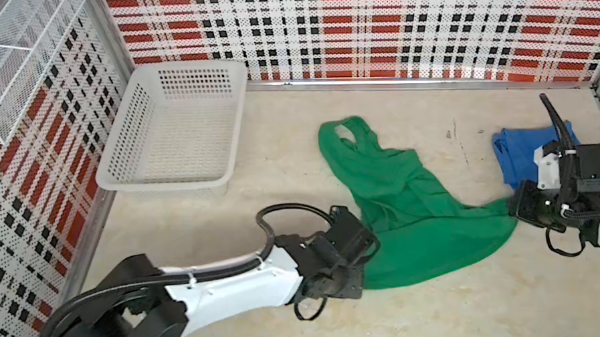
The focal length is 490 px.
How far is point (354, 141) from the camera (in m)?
1.116
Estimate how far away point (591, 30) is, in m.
1.157
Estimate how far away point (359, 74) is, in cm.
128.2
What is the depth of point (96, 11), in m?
1.058
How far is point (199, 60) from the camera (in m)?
1.233
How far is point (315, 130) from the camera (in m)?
1.135
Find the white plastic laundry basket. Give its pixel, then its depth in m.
(176, 126), 1.152 m
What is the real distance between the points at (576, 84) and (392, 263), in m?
0.702
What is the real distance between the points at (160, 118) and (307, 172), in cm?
38.6
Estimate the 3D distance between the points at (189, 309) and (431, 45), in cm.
92.5
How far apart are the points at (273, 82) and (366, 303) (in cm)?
64.5
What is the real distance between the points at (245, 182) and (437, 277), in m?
0.444
